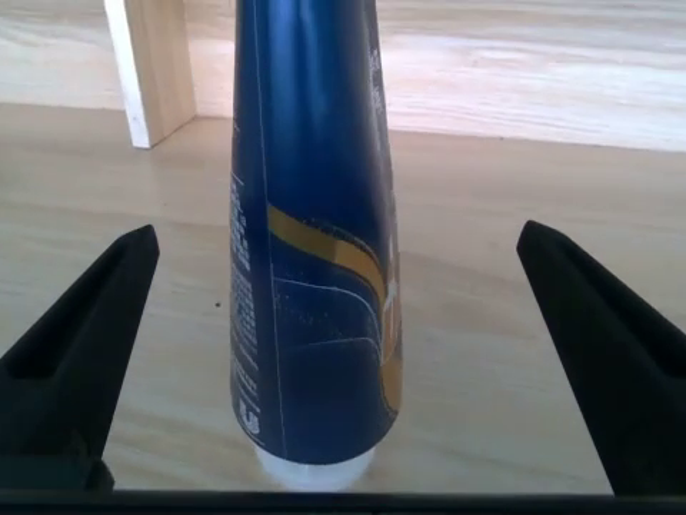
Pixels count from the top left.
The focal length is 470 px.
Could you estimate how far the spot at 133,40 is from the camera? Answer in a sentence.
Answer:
I'd say 0.393 m.
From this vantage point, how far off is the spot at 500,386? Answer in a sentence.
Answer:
It's about 0.210 m away.
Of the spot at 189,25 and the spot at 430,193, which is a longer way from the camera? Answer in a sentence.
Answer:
The farther one is the spot at 189,25.
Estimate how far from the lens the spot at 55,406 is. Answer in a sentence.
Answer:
It's about 0.069 m away.
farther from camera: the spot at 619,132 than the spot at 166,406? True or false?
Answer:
True
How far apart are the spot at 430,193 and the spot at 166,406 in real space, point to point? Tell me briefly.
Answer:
roughly 0.252 m
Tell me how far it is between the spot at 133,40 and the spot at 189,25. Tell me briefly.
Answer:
0.089 m or so.
